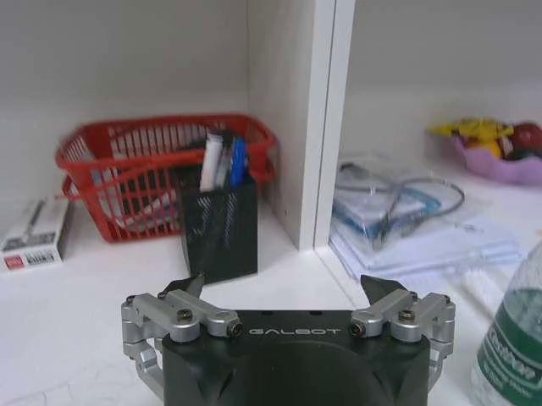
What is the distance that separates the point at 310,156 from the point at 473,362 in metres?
0.22

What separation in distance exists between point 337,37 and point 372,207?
0.641 feet

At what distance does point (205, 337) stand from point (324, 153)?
243 mm

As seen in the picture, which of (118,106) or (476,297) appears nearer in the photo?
(476,297)

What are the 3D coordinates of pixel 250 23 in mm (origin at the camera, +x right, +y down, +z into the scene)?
(-26, -230, 391)

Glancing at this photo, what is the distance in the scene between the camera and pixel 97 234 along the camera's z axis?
0.37m

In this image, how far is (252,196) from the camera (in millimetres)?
279

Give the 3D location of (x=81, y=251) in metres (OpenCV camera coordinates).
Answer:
(-0.222, 0.068, 0.343)

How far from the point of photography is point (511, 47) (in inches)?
24.74

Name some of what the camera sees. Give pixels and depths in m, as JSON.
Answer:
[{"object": "red basket", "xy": [119, 173], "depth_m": 0.319}, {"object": "black pen holder", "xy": [218, 227], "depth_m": 0.280}, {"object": "pens", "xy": [222, 161], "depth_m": 0.309}, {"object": "green-labelled bottle", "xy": [514, 343], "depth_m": 0.172}]

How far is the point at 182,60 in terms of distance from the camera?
43.8cm

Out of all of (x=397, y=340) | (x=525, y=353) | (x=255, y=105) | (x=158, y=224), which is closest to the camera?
(x=397, y=340)

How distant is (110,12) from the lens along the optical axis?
38.5cm

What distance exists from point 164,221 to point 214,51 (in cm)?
27.2

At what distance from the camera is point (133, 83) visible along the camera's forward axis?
0.43 meters

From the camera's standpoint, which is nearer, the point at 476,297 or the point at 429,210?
the point at 476,297

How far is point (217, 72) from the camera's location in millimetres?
460

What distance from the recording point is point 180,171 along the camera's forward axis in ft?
1.05
